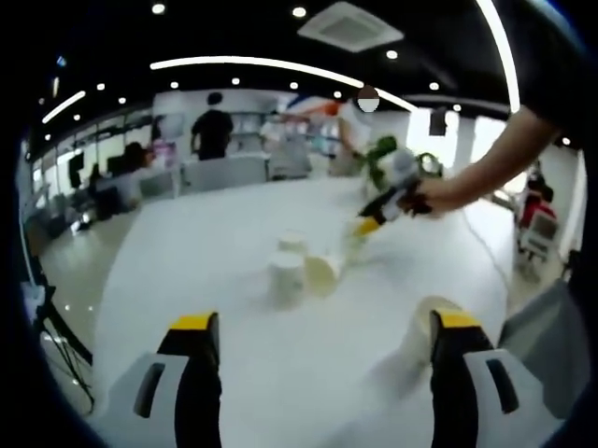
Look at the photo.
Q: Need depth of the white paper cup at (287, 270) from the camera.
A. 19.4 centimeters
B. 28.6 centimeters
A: B
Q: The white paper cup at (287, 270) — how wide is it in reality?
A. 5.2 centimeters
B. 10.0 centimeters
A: A
